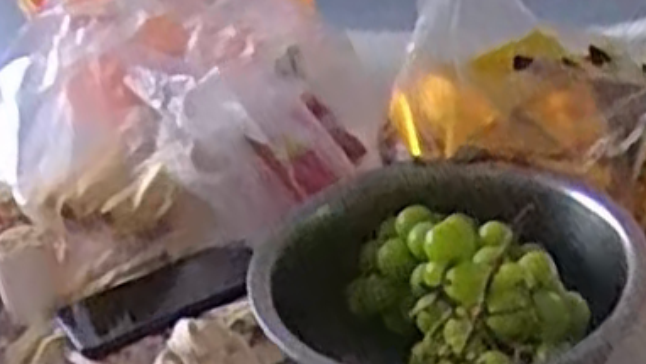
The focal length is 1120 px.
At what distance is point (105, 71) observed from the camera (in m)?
1.04

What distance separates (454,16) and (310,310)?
0.26 m

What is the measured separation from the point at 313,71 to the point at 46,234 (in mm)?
286

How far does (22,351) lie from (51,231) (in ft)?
0.38

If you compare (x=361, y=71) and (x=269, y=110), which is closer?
(x=269, y=110)

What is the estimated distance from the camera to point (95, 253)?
0.94m

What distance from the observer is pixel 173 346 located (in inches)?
31.31

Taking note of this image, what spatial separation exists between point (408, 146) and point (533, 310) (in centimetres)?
23.4

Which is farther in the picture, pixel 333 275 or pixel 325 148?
pixel 325 148

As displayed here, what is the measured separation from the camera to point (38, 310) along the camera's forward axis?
914mm

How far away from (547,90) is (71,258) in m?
0.42

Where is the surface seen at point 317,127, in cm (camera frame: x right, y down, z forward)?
(-0.5, -4.9, 101.9)

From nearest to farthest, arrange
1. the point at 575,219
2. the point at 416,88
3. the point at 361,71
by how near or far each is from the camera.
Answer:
the point at 575,219 < the point at 416,88 < the point at 361,71

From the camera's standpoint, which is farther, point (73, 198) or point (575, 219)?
point (73, 198)

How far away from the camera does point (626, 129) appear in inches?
31.78

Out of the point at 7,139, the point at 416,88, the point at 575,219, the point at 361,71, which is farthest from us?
the point at 361,71

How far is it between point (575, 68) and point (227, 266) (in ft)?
1.04

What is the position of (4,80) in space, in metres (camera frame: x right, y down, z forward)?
(-0.276, -0.088, 0.987)

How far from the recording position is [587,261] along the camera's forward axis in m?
0.77

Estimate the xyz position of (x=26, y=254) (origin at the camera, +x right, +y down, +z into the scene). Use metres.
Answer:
(-0.230, 0.056, 0.888)

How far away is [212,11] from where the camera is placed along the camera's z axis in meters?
1.06

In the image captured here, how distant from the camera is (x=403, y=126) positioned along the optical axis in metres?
0.89

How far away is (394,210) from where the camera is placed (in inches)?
34.00
